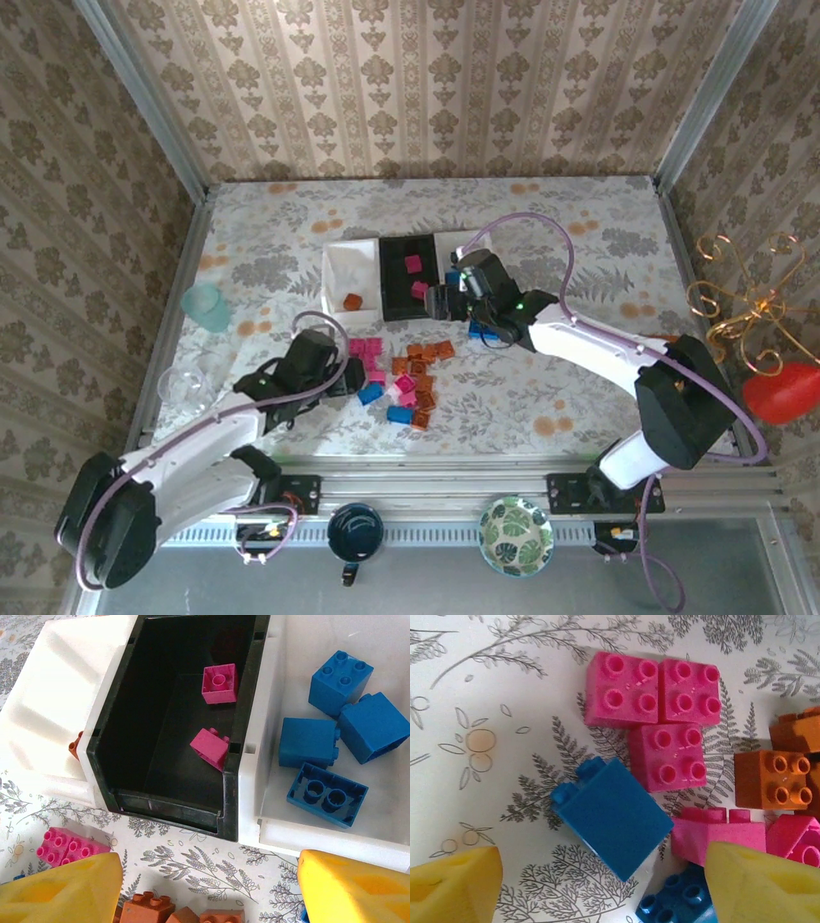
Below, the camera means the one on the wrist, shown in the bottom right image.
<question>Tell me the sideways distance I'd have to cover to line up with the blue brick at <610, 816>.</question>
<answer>0.3 centimeters right</answer>
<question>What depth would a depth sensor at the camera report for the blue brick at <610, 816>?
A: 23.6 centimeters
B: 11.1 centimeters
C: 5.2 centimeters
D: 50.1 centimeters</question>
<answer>B</answer>
